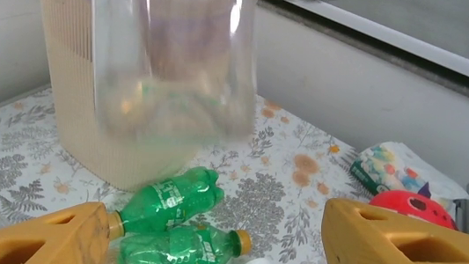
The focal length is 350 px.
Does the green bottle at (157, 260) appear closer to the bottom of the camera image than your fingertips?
yes
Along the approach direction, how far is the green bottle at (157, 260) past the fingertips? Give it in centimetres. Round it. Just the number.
18
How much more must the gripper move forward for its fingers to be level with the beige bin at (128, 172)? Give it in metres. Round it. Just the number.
0.30
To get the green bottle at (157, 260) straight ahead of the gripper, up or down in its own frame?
down
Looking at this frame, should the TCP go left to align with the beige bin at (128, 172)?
yes
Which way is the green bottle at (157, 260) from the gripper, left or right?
left
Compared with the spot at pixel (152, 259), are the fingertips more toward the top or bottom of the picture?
top
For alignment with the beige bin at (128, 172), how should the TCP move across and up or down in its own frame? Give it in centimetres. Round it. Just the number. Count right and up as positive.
(-11, -23)
